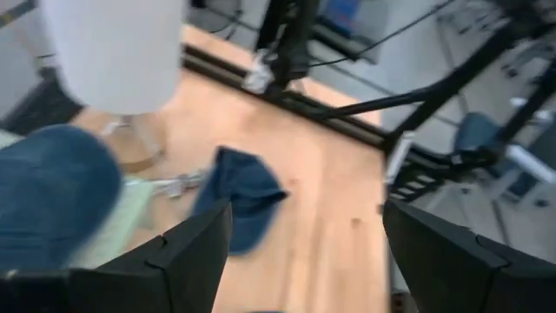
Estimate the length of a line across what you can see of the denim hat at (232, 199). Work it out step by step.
Actual size ≈ 15.0 cm
Edge pixels: (204, 183), (270, 221)
Size in pixels = √((270 - 204)² + (221 - 183)²) = 76 px
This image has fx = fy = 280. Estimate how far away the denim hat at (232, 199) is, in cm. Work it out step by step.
Distance from the camera = focal length · actual size / size in pixels = 280 · 15.0 / 76 = 55.3 cm
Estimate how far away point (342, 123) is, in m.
0.84
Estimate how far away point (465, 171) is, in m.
0.86
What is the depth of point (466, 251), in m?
0.07
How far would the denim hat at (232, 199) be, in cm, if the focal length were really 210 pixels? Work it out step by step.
Distance from the camera = focal length · actual size / size in pixels = 210 · 15.0 / 76 = 41.4 cm
